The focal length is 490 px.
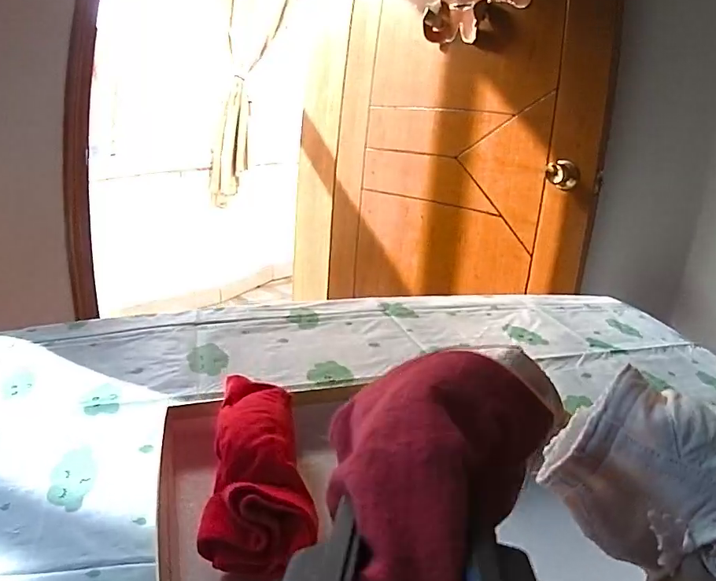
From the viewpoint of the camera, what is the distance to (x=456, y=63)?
1.09 meters

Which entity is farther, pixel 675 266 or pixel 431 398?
pixel 675 266

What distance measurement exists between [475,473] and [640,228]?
3.263 feet

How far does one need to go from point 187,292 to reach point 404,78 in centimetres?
191.7

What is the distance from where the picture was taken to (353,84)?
134.6 centimetres

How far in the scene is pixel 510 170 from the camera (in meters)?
1.04

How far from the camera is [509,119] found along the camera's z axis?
102.4cm

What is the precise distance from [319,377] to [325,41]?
1.32m

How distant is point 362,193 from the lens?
139.0 cm

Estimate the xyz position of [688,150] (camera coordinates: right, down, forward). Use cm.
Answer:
(65.8, -32.9, 79.7)

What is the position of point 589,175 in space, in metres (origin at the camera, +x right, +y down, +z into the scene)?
(0.475, -0.262, 0.914)

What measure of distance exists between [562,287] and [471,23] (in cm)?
67.8

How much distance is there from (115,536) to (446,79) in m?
1.17

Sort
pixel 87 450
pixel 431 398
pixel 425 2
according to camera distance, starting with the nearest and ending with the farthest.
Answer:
pixel 431 398
pixel 87 450
pixel 425 2

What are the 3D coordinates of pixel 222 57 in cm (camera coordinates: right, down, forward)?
(-77.2, -133.0, 240.5)

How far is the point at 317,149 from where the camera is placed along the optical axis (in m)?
1.51

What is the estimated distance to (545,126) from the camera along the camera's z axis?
968 millimetres

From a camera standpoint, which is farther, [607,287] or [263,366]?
[607,287]

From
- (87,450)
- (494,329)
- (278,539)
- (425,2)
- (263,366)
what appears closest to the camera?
(278,539)

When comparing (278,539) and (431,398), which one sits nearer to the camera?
(431,398)

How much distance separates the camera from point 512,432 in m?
0.13

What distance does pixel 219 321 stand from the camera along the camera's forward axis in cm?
56.1

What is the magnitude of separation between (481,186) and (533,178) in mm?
135
